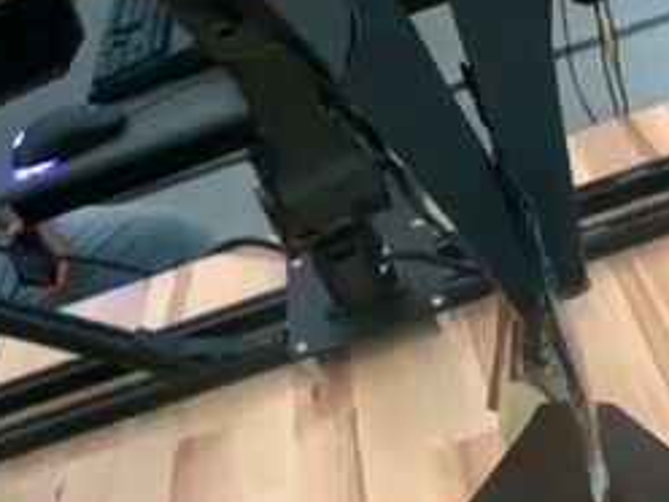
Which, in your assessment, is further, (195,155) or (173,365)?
(195,155)

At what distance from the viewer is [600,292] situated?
2.022 ft

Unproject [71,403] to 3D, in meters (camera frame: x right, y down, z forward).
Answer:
(-0.201, 0.121, 0.730)

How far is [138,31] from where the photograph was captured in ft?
3.69

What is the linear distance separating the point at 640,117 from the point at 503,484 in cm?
75.4

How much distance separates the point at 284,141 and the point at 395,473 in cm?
22.4

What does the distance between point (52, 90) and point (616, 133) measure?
26.45 inches

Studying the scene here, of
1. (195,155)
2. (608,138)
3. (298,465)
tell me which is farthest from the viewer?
(195,155)

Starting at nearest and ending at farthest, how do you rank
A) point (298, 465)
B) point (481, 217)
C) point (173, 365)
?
point (481, 217) < point (298, 465) < point (173, 365)

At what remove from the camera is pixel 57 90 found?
1.09 meters

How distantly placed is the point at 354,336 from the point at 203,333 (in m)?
0.14

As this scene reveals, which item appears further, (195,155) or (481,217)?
(195,155)

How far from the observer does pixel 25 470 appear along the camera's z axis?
0.71m

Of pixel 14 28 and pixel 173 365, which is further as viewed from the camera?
pixel 173 365

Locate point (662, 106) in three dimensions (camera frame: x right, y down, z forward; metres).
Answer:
(0.301, -0.133, 0.770)

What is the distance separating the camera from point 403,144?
0.11 meters

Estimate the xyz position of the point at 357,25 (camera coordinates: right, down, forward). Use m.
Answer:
(0.003, -0.028, 0.111)

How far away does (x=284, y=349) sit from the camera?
68.2cm

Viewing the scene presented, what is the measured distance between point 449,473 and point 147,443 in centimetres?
24.7

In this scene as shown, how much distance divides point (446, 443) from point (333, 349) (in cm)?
13.1

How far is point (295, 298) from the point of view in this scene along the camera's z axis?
2.297 ft

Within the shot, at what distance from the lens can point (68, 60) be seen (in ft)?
0.56

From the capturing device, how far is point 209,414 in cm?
67.7
